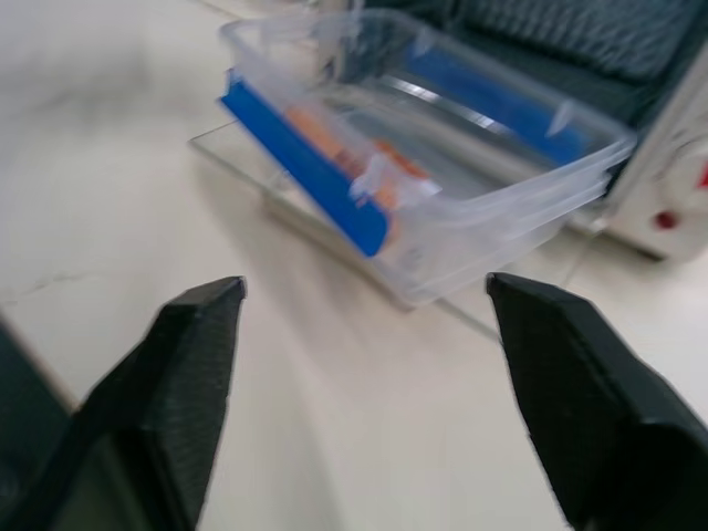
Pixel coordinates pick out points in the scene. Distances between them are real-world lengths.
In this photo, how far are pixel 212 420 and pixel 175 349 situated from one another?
0.017 meters

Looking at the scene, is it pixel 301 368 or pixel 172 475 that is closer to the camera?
pixel 172 475

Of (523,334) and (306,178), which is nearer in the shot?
(523,334)

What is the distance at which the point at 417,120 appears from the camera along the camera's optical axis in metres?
0.336

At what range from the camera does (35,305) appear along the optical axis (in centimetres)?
22.4

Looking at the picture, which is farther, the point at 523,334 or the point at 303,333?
the point at 303,333

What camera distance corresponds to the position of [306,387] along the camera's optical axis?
0.672 ft

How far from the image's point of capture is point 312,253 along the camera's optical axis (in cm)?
27.2

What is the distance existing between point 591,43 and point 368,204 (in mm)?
292

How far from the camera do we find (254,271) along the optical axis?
0.259 m

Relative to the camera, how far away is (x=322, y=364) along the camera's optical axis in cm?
21.6

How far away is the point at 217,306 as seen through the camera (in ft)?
0.271

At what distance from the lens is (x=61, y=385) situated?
19.6 centimetres

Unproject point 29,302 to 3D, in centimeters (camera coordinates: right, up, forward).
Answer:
(-16.7, -1.9, 22.6)

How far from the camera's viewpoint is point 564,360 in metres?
0.068

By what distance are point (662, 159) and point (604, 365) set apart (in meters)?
0.255

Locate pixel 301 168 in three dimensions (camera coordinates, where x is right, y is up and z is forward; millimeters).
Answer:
(-24, 49, 219)

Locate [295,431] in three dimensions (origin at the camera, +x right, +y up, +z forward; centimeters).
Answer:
(-2.3, -7.2, 18.8)

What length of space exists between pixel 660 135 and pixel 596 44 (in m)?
0.144

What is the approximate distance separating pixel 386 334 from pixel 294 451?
78 mm

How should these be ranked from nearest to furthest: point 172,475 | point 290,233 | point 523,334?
point 172,475 < point 523,334 < point 290,233

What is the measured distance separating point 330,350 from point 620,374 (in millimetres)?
171

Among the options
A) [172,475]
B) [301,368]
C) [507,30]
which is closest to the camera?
[172,475]
